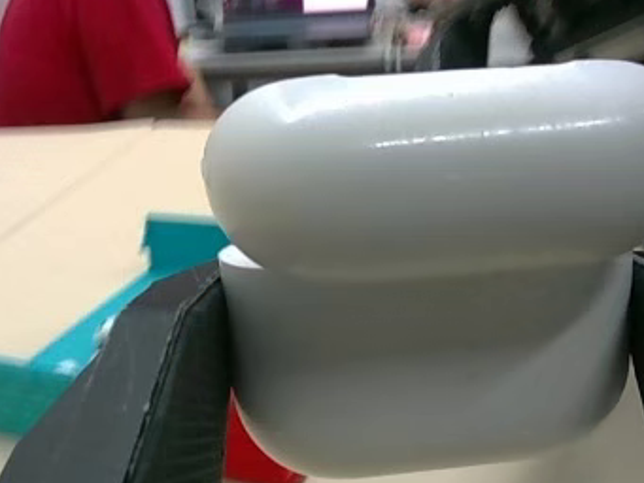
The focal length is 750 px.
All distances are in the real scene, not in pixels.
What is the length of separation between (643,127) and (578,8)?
0.179 metres

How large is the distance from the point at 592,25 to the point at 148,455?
0.713 ft

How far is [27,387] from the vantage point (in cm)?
30.5

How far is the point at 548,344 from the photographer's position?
8.7 centimetres

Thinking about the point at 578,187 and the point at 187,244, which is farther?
the point at 187,244

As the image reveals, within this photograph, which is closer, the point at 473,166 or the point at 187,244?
the point at 473,166

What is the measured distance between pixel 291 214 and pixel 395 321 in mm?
20

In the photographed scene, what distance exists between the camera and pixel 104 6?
0.954 meters

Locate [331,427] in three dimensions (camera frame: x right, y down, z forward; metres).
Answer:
(0.001, 0.023, 0.091)

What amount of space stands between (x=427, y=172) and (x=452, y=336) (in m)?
0.022

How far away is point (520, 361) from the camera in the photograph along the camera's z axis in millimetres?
88

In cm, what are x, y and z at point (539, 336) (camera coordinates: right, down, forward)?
(2.5, 1.1, 8.7)

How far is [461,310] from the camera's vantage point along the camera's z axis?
0.282ft

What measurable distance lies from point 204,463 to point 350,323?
2.2 cm

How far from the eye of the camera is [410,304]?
0.086m

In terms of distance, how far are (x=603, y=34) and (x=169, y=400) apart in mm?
210

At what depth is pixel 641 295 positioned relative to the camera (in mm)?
89

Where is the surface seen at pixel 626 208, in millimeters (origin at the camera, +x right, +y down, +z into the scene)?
(31, -3, 76)

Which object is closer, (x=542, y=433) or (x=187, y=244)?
(x=542, y=433)

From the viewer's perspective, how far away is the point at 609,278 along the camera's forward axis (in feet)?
0.284

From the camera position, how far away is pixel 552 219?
0.076m
